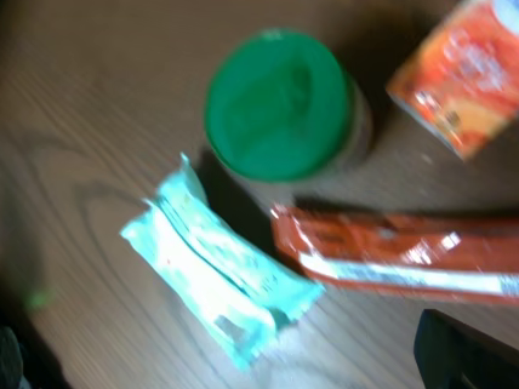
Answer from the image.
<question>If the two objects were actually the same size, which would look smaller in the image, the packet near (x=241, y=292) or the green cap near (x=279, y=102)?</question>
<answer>The packet.</answer>
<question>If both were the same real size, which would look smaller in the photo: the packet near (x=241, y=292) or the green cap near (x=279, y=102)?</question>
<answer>The packet.</answer>
